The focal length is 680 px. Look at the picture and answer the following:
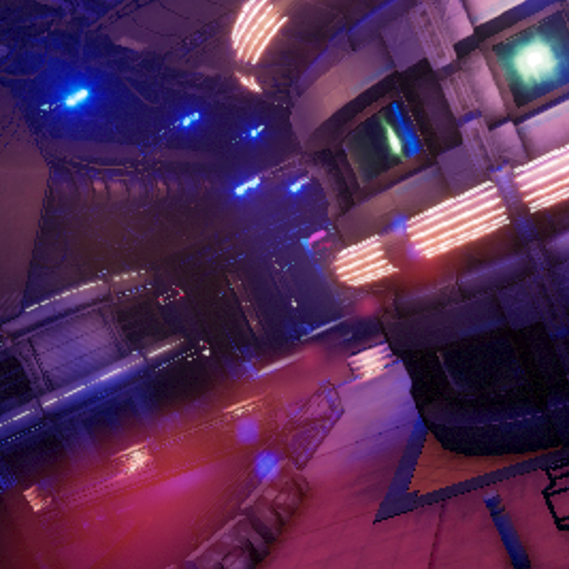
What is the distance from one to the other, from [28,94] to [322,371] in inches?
1083

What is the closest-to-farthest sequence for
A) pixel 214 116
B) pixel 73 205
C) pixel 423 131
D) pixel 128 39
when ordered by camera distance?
1. pixel 423 131
2. pixel 128 39
3. pixel 73 205
4. pixel 214 116

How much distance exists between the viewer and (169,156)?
111 feet

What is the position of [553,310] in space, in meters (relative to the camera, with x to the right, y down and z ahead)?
(4.50, 0.45, 10.98)

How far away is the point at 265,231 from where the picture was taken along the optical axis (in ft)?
145

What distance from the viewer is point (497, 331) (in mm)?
12170

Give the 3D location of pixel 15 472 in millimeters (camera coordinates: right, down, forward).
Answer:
(-14664, 10532, 38606)

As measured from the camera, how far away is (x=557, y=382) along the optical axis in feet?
38.2

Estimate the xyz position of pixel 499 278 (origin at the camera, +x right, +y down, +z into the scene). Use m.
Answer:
(3.75, -0.08, 11.49)

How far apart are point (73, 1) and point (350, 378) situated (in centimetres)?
1641

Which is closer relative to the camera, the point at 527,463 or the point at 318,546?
the point at 527,463

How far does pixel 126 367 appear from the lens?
122ft

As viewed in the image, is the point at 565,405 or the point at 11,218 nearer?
the point at 565,405

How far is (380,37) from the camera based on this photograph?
11509 millimetres

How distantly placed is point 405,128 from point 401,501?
22.5 ft

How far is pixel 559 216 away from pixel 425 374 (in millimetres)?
5929

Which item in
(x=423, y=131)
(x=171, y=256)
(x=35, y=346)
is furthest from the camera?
(x=171, y=256)

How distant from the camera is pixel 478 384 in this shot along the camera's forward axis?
13.2 m

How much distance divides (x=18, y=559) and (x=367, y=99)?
1505 cm

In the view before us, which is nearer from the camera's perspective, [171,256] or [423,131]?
[423,131]

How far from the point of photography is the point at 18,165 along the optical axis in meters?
20.8

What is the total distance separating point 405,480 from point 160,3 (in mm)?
13812

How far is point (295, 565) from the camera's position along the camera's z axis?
11872 millimetres
